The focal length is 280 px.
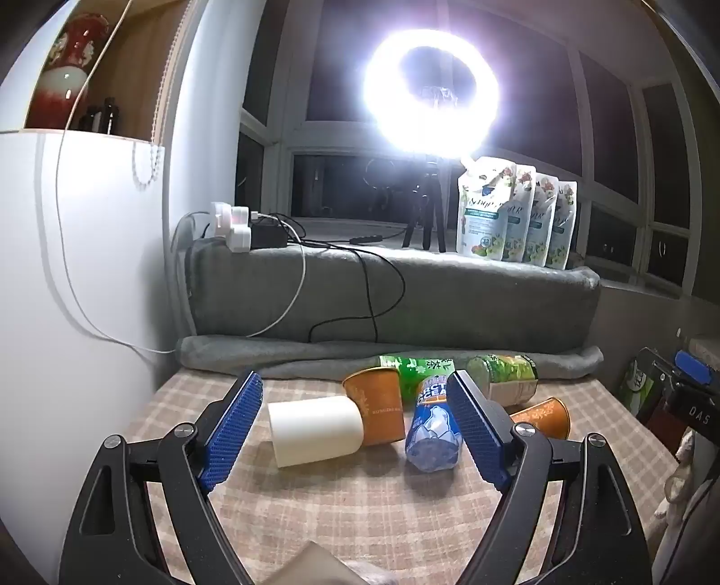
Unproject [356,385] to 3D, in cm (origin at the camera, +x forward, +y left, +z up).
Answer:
(31.5, -0.2, -10.2)

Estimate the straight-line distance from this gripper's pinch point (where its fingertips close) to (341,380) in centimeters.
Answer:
32.2

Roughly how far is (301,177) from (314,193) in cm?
9.7

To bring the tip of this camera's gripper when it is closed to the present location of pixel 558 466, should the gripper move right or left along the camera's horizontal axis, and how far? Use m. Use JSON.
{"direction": "right", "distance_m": 0.059}

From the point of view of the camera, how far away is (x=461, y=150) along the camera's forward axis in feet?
1.551

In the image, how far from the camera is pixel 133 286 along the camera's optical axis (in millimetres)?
350

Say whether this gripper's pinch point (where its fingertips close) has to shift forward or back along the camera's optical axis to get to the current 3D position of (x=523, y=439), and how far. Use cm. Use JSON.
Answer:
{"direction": "back", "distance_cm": 6.7}

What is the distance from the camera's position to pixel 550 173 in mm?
1061

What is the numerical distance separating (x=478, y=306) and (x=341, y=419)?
309 mm

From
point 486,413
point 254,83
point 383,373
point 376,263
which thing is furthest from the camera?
point 254,83

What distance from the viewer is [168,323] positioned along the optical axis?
0.454m

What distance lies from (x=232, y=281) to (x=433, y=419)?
0.374 metres

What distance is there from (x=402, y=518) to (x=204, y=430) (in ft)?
0.804

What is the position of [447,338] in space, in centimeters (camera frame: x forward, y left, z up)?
(46.8, -16.3, -6.9)

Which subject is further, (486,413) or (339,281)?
(339,281)

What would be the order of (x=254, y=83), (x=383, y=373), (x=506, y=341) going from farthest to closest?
1. (x=254, y=83)
2. (x=506, y=341)
3. (x=383, y=373)

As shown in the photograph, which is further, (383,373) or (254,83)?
(254,83)

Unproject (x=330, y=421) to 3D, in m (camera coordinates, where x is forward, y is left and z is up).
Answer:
(0.270, 0.026, -0.128)

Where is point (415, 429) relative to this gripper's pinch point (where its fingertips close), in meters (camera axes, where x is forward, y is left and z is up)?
(0.148, -0.067, -0.110)

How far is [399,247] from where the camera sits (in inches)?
20.37

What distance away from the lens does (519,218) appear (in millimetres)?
523

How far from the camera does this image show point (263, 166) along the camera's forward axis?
102.7cm

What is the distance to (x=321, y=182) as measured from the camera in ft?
3.796

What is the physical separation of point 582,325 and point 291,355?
0.610 metres

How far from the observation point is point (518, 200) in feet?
1.687

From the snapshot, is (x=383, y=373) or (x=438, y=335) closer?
(x=383, y=373)

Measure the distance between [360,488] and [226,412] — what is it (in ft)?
0.793
